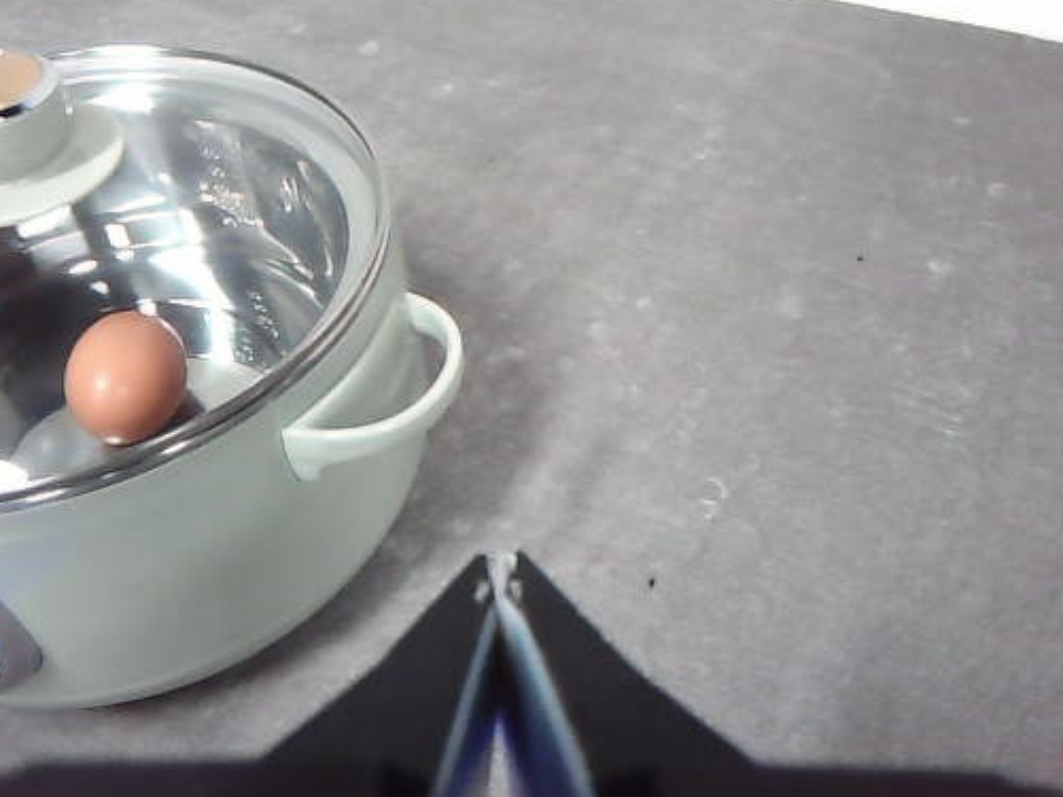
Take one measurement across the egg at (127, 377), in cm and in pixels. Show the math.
Actual span ≈ 5.0 cm
Edges: (80, 425), (174, 331)
Apparent span = √((174 − 80)² + (425 − 331)²) = 133 px
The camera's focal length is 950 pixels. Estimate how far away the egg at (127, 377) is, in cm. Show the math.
Depth = focal length × actual span / apparent span = 950 × 5.0 / 133 = 35.7 cm
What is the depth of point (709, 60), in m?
0.656
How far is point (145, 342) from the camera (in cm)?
36.4
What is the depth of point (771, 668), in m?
0.360
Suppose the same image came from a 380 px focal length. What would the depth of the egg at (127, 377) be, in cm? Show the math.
Depth = focal length × actual span / apparent span = 380 × 5.0 / 133 = 14.3 cm
